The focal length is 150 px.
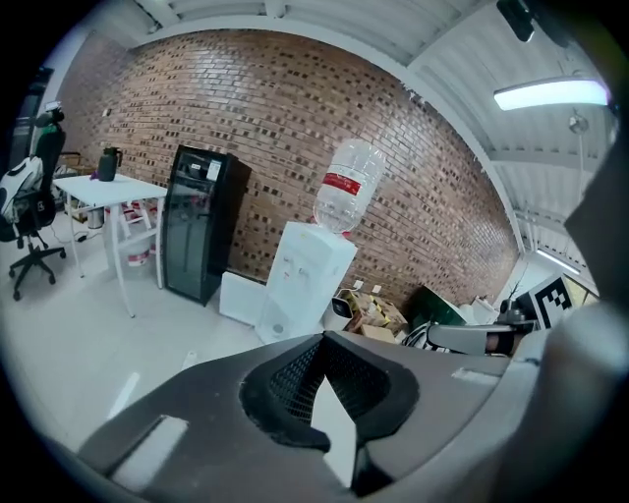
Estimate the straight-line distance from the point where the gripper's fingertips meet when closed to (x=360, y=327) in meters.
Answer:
1.23

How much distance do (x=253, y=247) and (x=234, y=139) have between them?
89.7cm

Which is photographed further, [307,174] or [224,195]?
[307,174]

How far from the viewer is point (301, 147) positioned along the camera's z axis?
3.211 ft

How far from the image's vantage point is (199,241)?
74.9cm

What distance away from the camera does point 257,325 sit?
93.0 cm

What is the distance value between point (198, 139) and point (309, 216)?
1156 millimetres

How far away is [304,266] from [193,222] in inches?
27.95

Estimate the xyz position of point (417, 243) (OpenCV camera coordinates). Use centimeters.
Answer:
(105.0, -10.3, 138.5)

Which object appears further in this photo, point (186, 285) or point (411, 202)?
point (411, 202)

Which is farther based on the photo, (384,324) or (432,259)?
(432,259)

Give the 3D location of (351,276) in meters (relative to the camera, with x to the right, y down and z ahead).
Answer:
(0.339, 0.235, 1.437)

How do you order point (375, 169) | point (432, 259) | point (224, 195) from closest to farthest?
point (375, 169) < point (224, 195) < point (432, 259)

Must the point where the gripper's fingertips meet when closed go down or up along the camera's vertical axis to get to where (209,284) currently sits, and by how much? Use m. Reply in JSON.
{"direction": "down", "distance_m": 0.173}

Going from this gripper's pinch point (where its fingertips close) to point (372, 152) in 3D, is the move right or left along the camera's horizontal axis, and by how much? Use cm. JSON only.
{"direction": "right", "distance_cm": 22.3}

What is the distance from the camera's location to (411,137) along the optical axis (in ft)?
3.24

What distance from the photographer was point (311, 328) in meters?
0.89

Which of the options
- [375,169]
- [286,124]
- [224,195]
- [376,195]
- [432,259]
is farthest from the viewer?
[432,259]

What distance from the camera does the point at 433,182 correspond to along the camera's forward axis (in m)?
1.16

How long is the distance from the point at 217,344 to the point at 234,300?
301mm

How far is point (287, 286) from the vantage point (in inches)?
27.97

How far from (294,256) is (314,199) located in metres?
0.64

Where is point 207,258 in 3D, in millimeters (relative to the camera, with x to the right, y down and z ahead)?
(-672, 37, 793)

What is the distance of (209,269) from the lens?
0.86m

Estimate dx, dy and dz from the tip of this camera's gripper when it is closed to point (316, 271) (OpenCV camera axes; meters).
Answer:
(-0.009, 0.024, 0.495)

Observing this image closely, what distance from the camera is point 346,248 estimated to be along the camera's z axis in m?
0.65

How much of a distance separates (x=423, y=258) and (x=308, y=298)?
4.913 ft
